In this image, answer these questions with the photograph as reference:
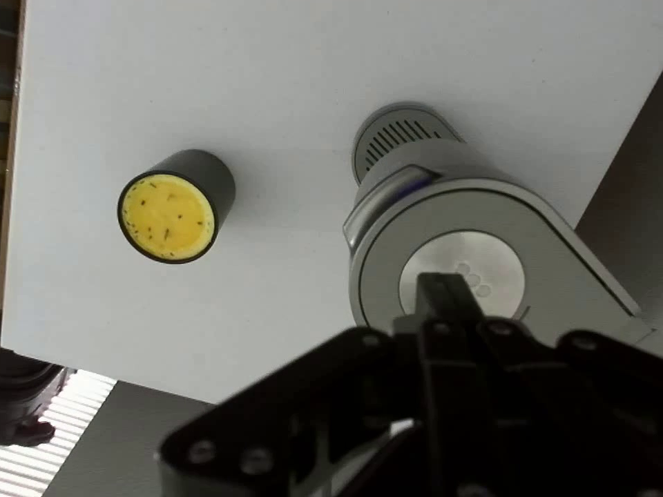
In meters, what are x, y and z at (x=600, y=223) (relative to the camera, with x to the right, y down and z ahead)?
(0.450, -0.041, 0.829)

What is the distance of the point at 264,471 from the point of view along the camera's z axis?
8.7 centimetres

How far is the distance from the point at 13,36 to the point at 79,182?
6.83 inches

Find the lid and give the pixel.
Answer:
(548, 276)

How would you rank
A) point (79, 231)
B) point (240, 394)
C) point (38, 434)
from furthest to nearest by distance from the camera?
point (38, 434)
point (79, 231)
point (240, 394)

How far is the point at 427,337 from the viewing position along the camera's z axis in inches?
4.83

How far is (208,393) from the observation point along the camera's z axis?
2.235ft

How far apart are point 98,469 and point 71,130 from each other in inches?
30.43

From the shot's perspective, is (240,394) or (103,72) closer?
(240,394)

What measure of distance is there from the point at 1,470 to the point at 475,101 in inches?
44.65

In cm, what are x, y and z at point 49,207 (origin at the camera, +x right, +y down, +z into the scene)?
(-31.1, -4.5, 57.6)

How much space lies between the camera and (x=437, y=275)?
16.4 centimetres

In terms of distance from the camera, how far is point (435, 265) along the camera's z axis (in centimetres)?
23.4

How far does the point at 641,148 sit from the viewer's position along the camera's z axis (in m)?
0.784

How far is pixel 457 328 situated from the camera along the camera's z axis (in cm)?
12.8

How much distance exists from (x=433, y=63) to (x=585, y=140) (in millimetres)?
184

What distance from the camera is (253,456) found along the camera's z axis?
0.087 metres

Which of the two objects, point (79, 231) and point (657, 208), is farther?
point (657, 208)
